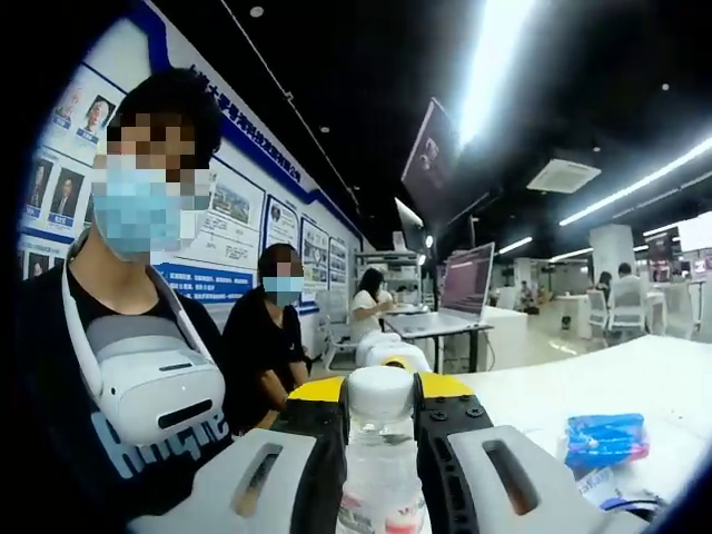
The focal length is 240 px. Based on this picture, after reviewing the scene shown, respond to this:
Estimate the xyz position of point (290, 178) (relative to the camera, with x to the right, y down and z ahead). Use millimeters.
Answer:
(-1003, -1043, 2384)

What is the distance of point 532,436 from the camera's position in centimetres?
25.0

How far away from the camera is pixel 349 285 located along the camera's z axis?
4.649m

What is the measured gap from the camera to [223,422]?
258mm

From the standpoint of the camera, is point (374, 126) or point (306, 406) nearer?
point (306, 406)

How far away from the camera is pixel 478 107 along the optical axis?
1.600m

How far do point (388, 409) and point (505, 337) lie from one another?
6.549 feet

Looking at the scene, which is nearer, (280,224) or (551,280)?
(280,224)

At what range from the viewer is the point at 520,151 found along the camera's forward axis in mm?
2302

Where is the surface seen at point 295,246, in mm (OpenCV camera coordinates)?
(-948, -280, 2524)

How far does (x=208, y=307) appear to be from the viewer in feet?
4.001

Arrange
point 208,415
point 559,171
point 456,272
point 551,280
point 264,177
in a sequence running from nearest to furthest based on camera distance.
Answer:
point 208,415
point 456,272
point 264,177
point 559,171
point 551,280

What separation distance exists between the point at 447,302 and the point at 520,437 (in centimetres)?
87.3

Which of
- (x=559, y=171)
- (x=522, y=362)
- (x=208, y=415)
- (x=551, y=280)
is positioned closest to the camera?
(x=208, y=415)

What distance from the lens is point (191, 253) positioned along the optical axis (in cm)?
108.6

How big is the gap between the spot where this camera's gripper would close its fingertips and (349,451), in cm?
26.6

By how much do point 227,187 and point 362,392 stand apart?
1.821m

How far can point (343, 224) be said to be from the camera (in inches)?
171.47

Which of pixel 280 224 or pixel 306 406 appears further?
pixel 280 224

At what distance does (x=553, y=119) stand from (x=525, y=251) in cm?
350.3

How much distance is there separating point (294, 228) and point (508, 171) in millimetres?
2950

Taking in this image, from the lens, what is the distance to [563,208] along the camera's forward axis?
3475 mm

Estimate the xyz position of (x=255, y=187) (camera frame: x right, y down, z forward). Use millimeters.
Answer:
(-1074, -723, 1744)

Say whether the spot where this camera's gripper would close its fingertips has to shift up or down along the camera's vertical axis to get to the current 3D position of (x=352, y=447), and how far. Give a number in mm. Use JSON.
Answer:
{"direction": "down", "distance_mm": 213}

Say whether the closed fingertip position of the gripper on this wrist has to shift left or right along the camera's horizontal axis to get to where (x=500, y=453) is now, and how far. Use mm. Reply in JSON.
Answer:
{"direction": "right", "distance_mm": 23}

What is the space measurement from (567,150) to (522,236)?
9.140 ft

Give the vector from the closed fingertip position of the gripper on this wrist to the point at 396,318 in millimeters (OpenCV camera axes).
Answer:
(48, 117, 724)
